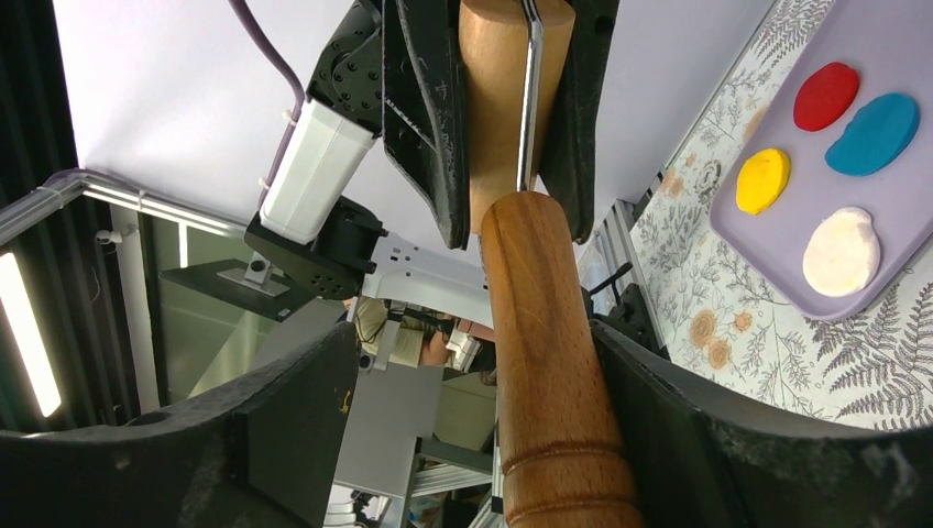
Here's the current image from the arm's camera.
Prompt: Keeping the purple tray at pixel (x=873, y=35) fixed, does the gripper need to slide rightward to come in line with it? Write 1 for yes and 0 for no.
Response: 1

Prompt: quick one: does the red dough move right or left to get to the wooden rolling pin?
Response: left

Prompt: Does a 0.7 metres forward stroke of the gripper leave the fingertips short of the purple tray at pixel (x=873, y=35)? Write 1 for yes and 0 for no.
Response: 0

Prompt: In image coordinates, must the wooden rolling pin move up or down to reach the red dough?
Response: up

Prompt: Destination is the wooden rolling pin. Moving the red dough there: closer to the camera or farther from the camera?
Response: closer

Prompt: can you tell me if the wooden rolling pin is down or up from the purple tray at pixel (x=873, y=35) in the picture?
Response: down

